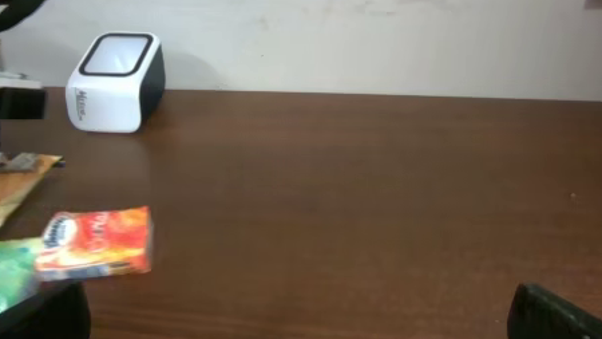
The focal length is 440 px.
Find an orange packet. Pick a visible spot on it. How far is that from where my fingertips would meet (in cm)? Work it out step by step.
Where the fingertips would meet: at (296, 304), depth ≈ 9.5 cm
Orange packet: at (96, 244), depth ≈ 31.3 cm
Ahead = object depth - fingertip depth = 31.3 - 9.5 = 21.8 cm
Right of the fingertips ≈ -14.5 cm
Down from the fingertips ≈ 3.8 cm
Straight-line distance = sqrt(ahead^2 + right^2 + down^2) = sqrt(21.8^2 + (-14.5)^2 + 3.8^2) = 26.5 cm
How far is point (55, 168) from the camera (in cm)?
45.4
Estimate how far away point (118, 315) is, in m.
0.294
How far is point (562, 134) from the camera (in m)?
0.529
